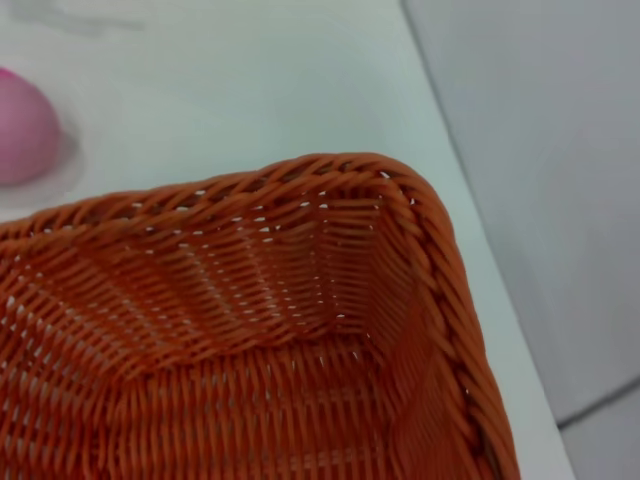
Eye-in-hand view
please estimate depth for the spot at (349, 339)
[a] 178 millimeters
[b] 342 millimeters
[c] 92 millimeters
[d] 48 millimeters
-> [b]
please estimate depth for the spot at (321, 339)
[a] 1417 millimeters
[b] 698 millimeters
[c] 2879 millimeters
[d] 343 millimeters
-> [d]
please estimate depth for the spot at (145, 183)
[a] 374 millimeters
[b] 121 millimeters
[c] 176 millimeters
[d] 257 millimeters
-> [a]
I want to know how far the spot at (321, 339) is from the spot at (349, 339).
-> 16 millimeters
